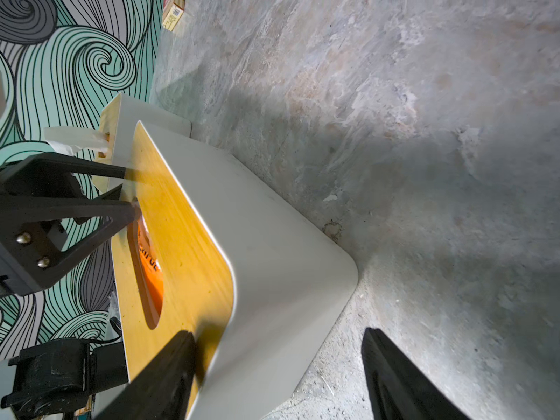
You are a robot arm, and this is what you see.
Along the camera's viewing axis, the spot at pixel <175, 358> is 8.1 cm out.
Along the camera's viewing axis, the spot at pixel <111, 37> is 57.0 cm out.
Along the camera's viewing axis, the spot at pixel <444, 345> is 11.5 cm out.
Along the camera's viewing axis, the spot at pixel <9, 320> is 53.6 cm out.
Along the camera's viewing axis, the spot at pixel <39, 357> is 33.6 cm out.
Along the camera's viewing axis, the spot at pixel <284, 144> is 20.1 cm out.
